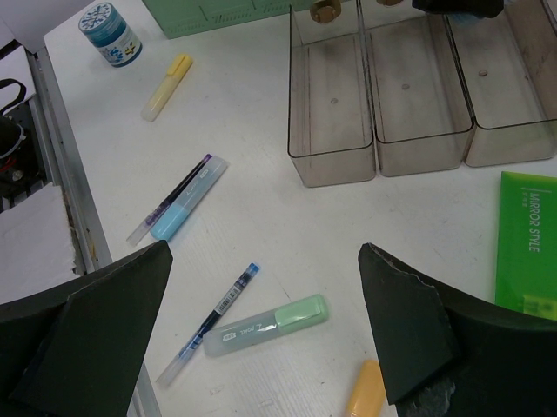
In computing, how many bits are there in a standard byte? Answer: Eight bits
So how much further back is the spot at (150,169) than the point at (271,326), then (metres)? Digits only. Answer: 0.144
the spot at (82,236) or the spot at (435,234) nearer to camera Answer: spot at (435,234)
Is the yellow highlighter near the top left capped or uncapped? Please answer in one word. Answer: Capped
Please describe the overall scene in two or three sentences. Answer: A white tabletop is viewed from above, with several pens and highlighters scattered across it. Three clear compartments stand side by side towards the upper right, near a green item at the top edge, a small blue-capped container at the upper left and a bright green packet at the right. Two dark gripper fingers extend into the view from the lower left and lower right.
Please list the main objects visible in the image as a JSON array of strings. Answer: ["clear compartments", "yellow highlighter", "blue highlighter", "green highlighter", "orange highlighter", "dark purple pen", "blue pen", "small blue-capped container", "bright green packet", "green item at the top edge", "white table", "black gripper fingers"]
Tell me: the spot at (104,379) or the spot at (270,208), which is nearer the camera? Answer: spot at (104,379)
